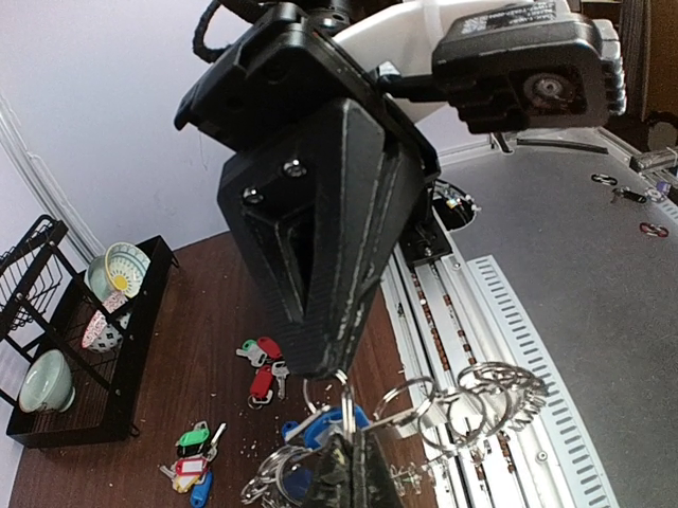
farther one between pixel x=499, y=145 and pixel x=407, y=56 ... pixel x=499, y=145
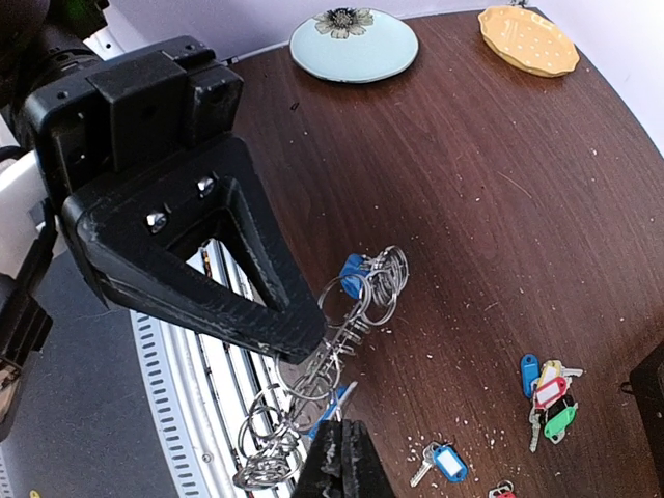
farther one between pixel x=380, y=316 and pixel x=214, y=305 ... pixel x=380, y=316
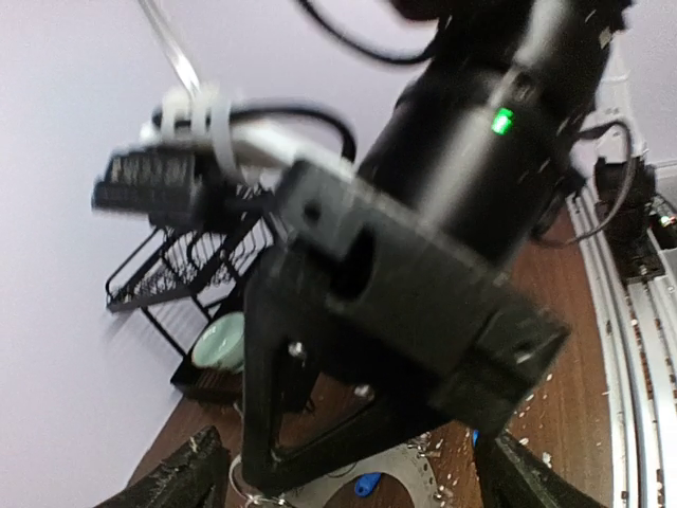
farther one between pixel x=206, y=350 and pixel x=601, y=416 ... pixel x=206, y=350
